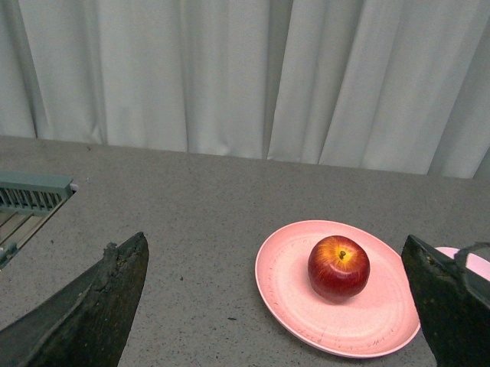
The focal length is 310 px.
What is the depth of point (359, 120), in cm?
68.0
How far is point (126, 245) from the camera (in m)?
0.088
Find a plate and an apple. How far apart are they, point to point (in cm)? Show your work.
Plate: pixel (377, 323), depth ≈ 39.1 cm
Apple: pixel (339, 267), depth ≈ 38.3 cm
Difference in the image plane ≈ 9.0 cm
Depth difference = 39.1 - 38.3 = 0.8 cm
Straight-line distance = √(difference in the image plane² + depth difference²) = √(9.0² + 0.8²) = 9.0 cm
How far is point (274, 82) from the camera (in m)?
0.667
